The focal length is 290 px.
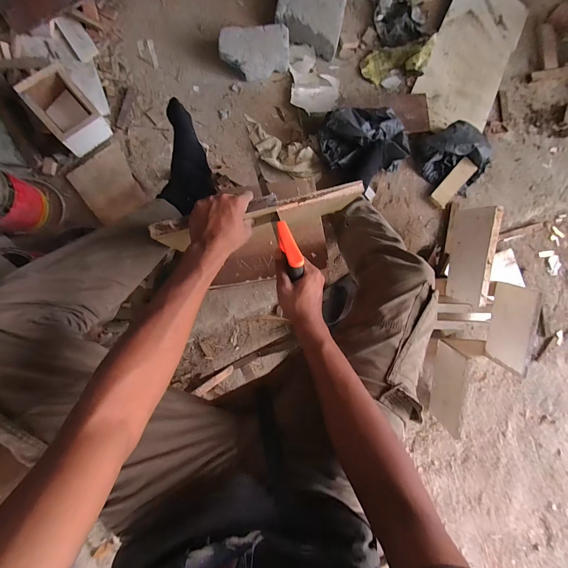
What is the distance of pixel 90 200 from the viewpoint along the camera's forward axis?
0.851 metres

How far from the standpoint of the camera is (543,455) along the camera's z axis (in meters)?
1.014

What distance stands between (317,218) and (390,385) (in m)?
0.411

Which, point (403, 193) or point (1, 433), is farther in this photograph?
point (403, 193)

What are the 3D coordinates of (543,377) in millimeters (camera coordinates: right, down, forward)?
(906, 325, 1023)

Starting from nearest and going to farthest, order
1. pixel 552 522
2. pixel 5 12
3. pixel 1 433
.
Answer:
pixel 1 433 < pixel 5 12 < pixel 552 522

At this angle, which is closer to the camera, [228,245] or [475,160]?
[228,245]

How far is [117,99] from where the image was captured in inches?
34.53

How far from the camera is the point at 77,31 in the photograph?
86.1 cm

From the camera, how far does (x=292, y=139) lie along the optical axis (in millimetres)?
921

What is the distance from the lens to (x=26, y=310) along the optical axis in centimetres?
41.0

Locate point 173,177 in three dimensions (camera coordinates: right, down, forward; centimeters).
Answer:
(-23.7, -23.0, 63.1)

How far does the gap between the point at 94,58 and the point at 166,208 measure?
0.686 metres

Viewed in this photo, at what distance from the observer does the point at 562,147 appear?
0.998m

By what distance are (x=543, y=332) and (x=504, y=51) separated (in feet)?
3.175

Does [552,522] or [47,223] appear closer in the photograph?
[47,223]

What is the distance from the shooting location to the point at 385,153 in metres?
0.864

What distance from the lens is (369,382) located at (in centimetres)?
43.4

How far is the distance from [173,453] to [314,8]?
3.880ft

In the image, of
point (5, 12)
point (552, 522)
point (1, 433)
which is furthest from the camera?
point (552, 522)

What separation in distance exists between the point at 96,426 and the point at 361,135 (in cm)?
89.3

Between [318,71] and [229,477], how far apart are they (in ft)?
3.594

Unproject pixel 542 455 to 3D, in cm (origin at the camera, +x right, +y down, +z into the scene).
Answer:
(89.2, 59.3, 101.2)
